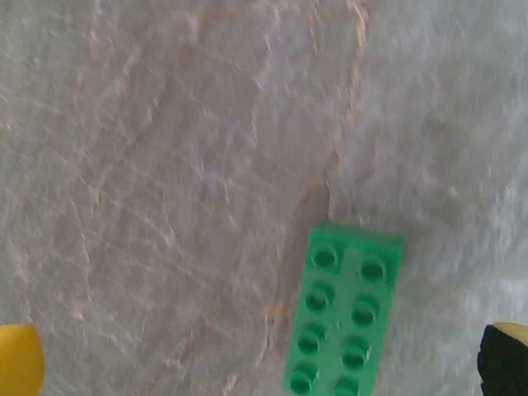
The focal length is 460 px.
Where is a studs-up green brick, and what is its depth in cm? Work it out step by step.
Position in the image: (351, 264)
Endpoints: (297, 310), (385, 329)
Size in pixels = sqrt((385 - 297)^2 + (329 - 310)^2) = 90 px
True size: about 3.1 cm
Depth = focal length * true size / size in pixels = 460 * 3.1 / 90 = 15.8 cm
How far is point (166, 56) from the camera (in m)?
0.20
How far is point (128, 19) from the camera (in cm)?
20.5
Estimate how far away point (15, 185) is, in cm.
24.1
